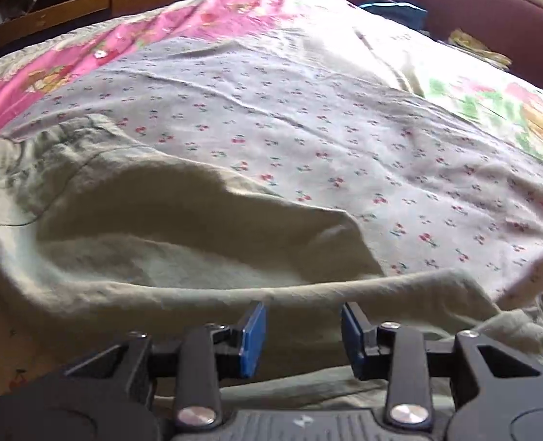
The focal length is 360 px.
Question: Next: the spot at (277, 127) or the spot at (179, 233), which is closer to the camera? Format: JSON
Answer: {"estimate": "spot at (179, 233)"}

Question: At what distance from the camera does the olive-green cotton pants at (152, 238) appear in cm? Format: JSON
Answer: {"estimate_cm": 23.7}

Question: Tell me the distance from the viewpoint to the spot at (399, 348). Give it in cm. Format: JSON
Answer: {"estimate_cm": 8.0}

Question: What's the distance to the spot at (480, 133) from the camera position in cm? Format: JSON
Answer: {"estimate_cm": 46.0}

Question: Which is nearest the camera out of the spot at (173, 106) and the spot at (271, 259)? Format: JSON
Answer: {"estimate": "spot at (271, 259)"}

